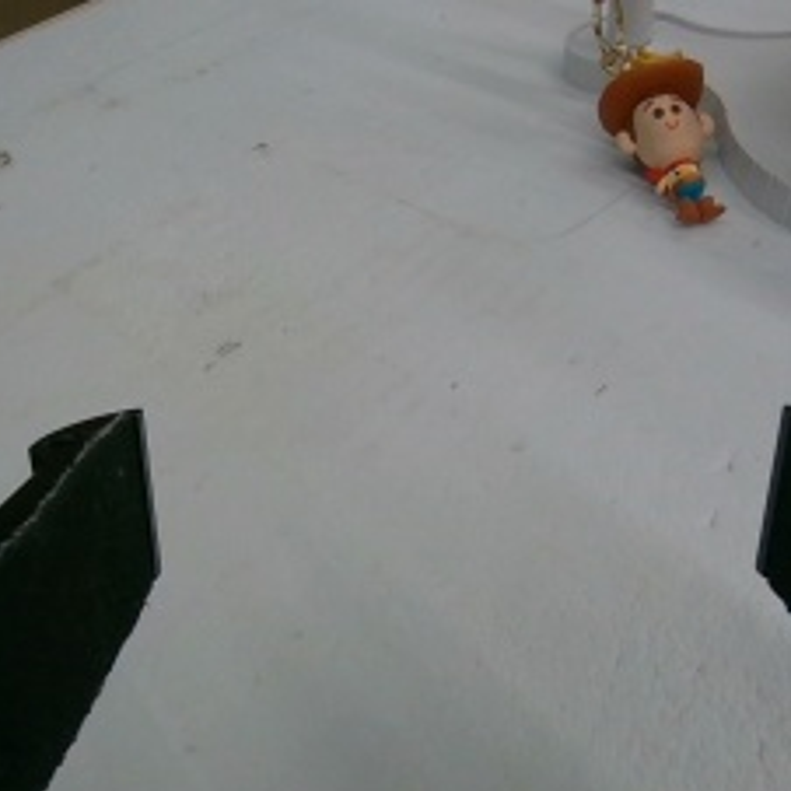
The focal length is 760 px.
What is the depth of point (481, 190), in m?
0.31
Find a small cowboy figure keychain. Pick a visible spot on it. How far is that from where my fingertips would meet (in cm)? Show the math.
Where the fingertips would meet: at (437, 463), depth ≈ 11.2 cm
Small cowboy figure keychain: at (652, 117), depth ≈ 28.3 cm
Ahead = object depth − fingertip depth = 28.3 − 11.2 = 17.1 cm
Right of the fingertips ≈ 9.4 cm
Down from the fingertips ≈ -11.9 cm
Total distance = √(ahead² + right² + down²) = √(17.1² + 9.4² + (-11.9)²) = 22.9 cm
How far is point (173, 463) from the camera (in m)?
0.23
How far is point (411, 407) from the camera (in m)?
0.23
